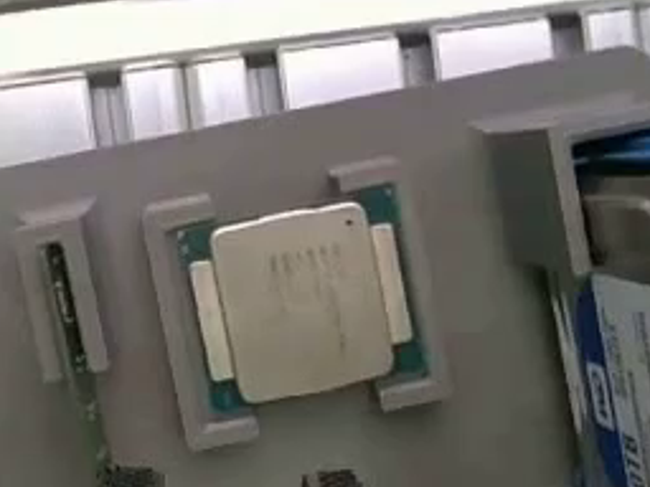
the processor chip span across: 4 centimeters
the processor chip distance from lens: 24 centimeters
